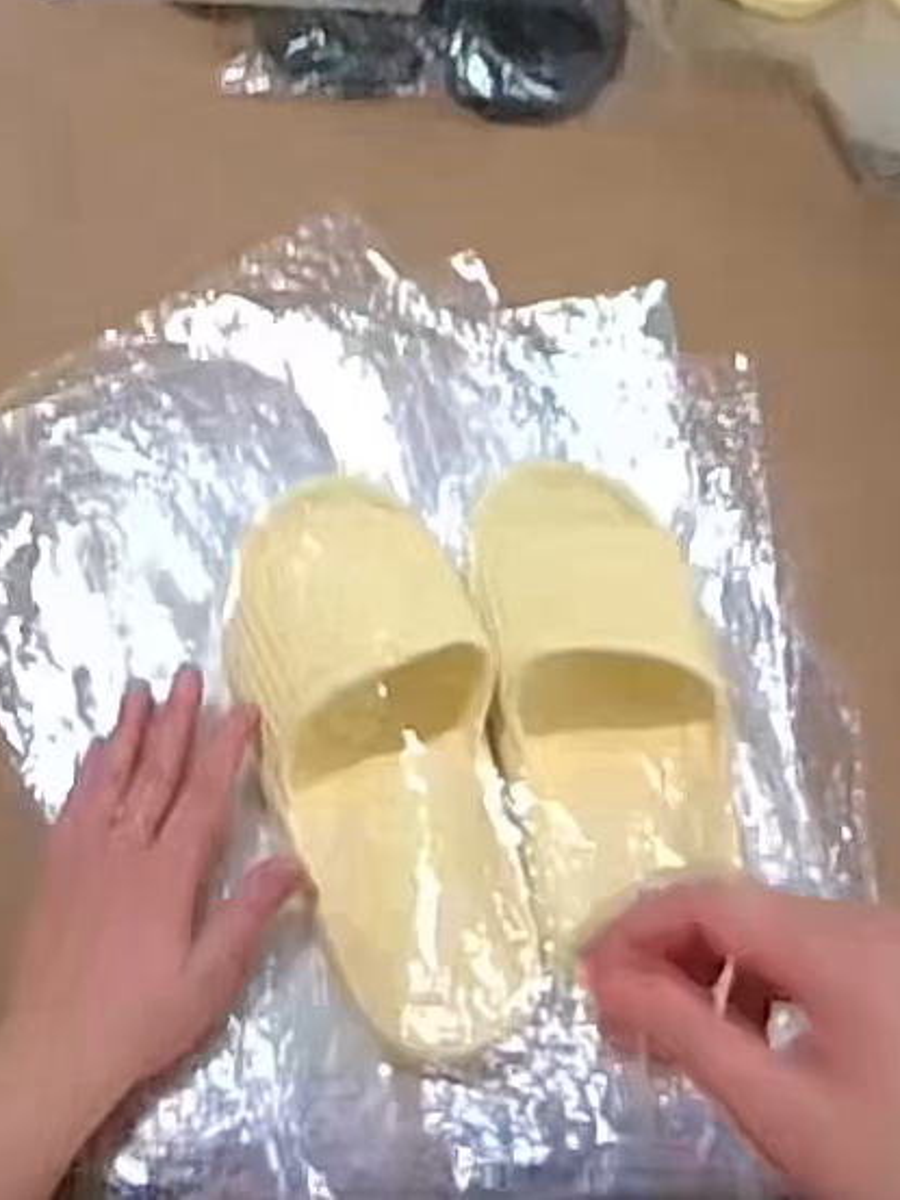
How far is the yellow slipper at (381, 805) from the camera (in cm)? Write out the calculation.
Opposite edges: (295, 489), (496, 1047)
Physical span across the line of sight ≈ 24.5 cm
Span in pixels = √((496 - 295)² + (1047 - 489)²) = 593 px
Focal length ≈ 1300 px
Distance = focal length · physical span / span in pixels = 1300 · 24.5 / 593 = 53.7 cm
